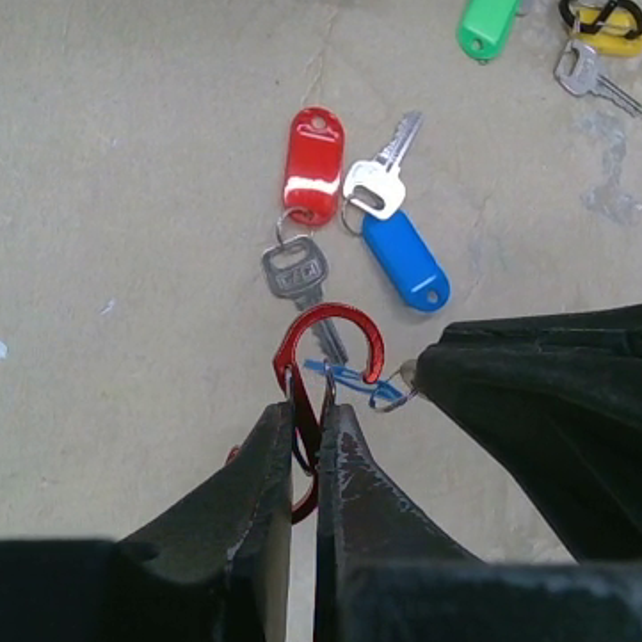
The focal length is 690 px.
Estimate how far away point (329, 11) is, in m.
0.286
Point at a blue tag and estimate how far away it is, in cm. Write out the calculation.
Position in the image: (395, 240)
Edges: (380, 219), (437, 309)
Size in the image = √((437 − 380)² + (309 − 219)²) = 107 px
Physical size ≈ 4.3 cm
Depth = focal length × physical size / size in the image = 690 × 4.3 / 107 = 27.7 cm
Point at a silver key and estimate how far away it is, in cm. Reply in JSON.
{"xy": [580, 75], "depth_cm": 33.0}
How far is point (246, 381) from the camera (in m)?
0.256
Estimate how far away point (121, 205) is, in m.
0.246
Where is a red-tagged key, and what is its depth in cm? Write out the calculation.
Position in the image: (315, 155)
Edges: (308, 225), (319, 108)
Size in the image = √((319 − 308)² + (225 − 108)²) = 118 px
Physical size ≈ 4.8 cm
Depth = focal length × physical size / size in the image = 690 × 4.8 / 118 = 28.1 cm
